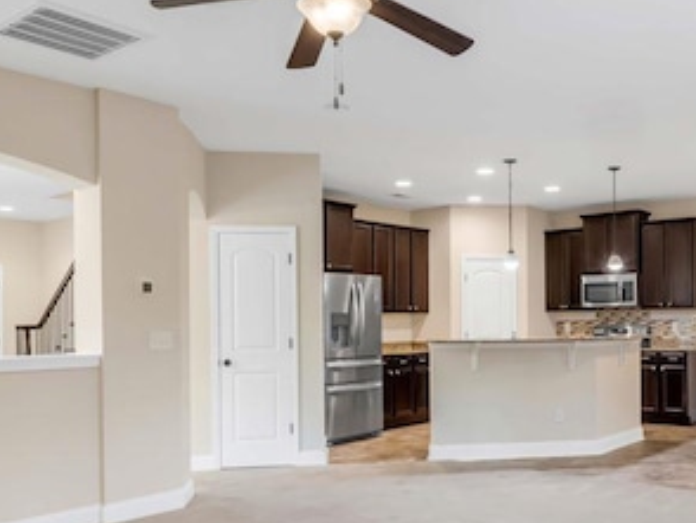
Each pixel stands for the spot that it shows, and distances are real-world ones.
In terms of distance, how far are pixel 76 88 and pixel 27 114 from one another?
1.29ft

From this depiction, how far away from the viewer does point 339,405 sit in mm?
7850

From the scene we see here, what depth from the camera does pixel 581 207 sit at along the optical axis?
9776 millimetres

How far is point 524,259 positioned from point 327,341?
10.8ft

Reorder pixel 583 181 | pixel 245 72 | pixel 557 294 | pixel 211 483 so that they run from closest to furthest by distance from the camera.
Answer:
pixel 245 72 < pixel 211 483 < pixel 583 181 < pixel 557 294

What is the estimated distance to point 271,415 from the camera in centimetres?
668

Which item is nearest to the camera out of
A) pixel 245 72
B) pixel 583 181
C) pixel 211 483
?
pixel 245 72

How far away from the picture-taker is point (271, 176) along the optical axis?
6.85 meters

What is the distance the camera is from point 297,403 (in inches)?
263

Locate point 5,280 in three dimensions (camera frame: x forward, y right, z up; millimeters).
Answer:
(10708, -4476, -304)

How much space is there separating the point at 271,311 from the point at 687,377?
5.03 meters

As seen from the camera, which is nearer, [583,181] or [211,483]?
[211,483]

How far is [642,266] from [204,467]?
19.1 feet

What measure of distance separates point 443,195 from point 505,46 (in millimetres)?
4826

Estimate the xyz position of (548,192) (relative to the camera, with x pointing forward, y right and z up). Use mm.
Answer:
(8792, 2413, 809)

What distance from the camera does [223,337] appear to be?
6686 mm

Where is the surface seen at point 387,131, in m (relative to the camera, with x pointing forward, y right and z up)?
(6.10, 0.34, 1.02)

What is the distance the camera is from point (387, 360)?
875cm

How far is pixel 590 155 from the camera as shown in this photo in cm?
679

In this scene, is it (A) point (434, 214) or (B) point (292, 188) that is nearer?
(B) point (292, 188)

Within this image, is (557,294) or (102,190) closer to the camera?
(102,190)

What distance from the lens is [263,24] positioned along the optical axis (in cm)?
403

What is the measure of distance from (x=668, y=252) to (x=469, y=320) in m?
2.64
